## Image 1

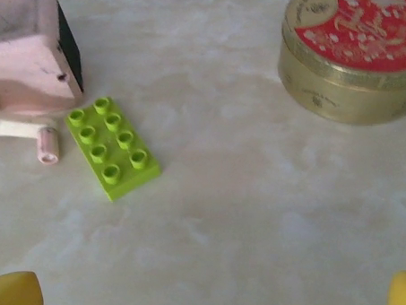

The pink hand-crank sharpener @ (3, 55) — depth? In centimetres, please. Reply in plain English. The depth is 18.4 cm.
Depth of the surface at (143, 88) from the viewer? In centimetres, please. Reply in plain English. Around 23.8 cm.
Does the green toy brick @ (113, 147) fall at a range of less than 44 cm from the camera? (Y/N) Y
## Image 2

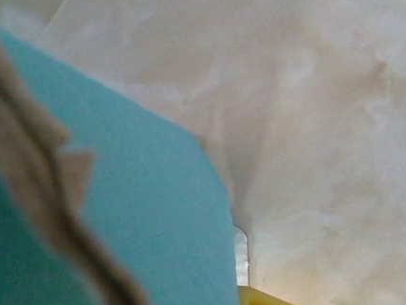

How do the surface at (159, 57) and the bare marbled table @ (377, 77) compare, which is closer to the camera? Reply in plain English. The bare marbled table @ (377, 77) is closer to the camera.
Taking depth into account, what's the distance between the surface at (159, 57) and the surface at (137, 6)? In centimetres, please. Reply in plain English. I get 2.5 cm.
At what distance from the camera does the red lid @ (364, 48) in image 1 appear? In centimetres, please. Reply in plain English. Roughly 19.2 cm.
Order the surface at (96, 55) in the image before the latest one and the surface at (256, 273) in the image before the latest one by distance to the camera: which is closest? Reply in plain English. That would be the surface at (256, 273) in the image before the latest one.
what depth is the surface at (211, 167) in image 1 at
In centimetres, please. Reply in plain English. I'd estimate 19.9 cm.
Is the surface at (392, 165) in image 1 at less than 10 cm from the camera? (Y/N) N
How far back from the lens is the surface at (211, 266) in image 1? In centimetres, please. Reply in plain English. It's about 16.7 cm away.
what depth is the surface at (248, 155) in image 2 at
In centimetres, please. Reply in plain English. Around 14.3 cm.
